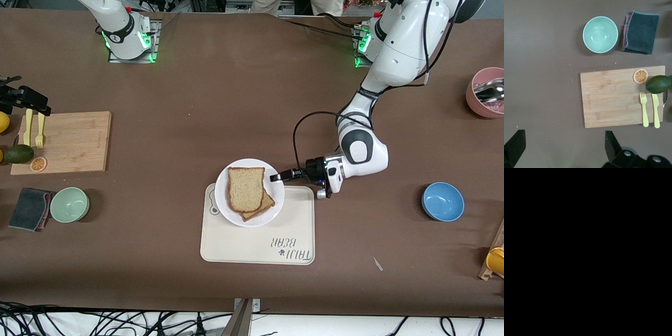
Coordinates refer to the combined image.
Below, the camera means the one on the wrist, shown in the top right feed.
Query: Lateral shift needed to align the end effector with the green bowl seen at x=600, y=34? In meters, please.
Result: Around 0.105 m right.
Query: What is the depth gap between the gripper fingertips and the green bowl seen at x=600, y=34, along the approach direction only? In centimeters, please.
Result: Roughly 35.6 cm ahead of the tips.
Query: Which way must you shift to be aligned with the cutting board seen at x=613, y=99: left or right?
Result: That's right.
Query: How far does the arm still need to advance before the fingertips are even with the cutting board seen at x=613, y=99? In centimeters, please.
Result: The cutting board seen at x=613, y=99: 38.0 cm.
